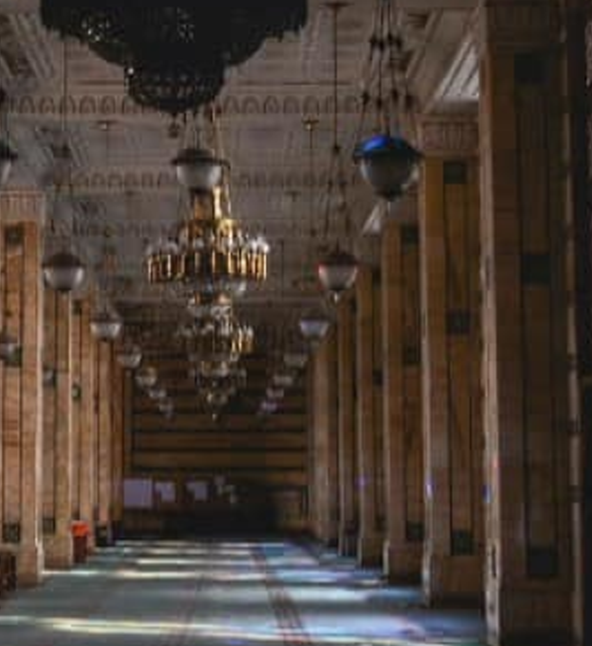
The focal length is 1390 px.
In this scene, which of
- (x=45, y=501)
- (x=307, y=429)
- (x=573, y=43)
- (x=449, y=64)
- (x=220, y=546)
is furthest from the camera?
(x=307, y=429)

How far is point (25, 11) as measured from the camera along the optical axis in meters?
12.7

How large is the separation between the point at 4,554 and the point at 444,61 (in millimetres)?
8499

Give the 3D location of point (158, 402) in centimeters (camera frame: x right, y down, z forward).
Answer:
(-389, 226, 3935)

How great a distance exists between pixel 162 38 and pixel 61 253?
897cm

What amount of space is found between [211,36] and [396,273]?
573 inches

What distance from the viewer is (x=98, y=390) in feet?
108

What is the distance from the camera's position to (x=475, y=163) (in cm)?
1619

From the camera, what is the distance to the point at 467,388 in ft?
52.6

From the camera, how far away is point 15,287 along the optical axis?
20044 millimetres

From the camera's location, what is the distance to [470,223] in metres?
16.1

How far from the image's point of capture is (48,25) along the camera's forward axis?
6.19 meters

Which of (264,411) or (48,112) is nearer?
(48,112)

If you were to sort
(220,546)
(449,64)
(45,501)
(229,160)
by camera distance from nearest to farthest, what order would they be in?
(449,64) → (229,160) → (45,501) → (220,546)

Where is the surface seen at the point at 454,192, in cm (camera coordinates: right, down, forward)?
(182, -151, 1619)

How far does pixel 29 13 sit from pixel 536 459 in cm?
613

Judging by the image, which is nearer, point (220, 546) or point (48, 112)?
point (48, 112)

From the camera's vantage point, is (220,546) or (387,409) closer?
(387,409)

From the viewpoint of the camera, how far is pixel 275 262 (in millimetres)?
28669

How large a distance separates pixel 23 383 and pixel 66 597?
3.78 m

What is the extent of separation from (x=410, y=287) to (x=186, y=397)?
73.0 feet

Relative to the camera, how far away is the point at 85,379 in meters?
29.4

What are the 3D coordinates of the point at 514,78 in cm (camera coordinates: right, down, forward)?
(193, -216, 1247)
